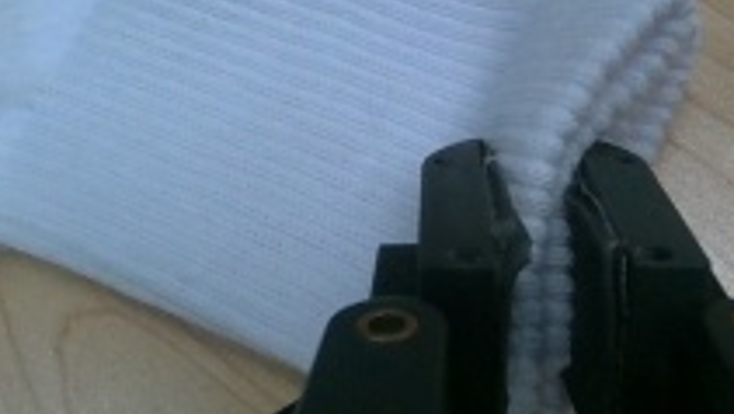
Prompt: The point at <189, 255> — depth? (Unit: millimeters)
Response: 111

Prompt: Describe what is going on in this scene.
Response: A dark gripper has its jaws on either side of the folded edge of a pale, ribbed piece of fabric. The fabric lies on a light surface with a wood grain pattern.

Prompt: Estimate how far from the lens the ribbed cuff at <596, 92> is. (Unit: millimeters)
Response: 91

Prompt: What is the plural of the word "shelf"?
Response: The plural of "shelf" is "shelves".

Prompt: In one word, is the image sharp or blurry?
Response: Blurry

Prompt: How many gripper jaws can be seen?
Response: Two gripper jaws can be seen.

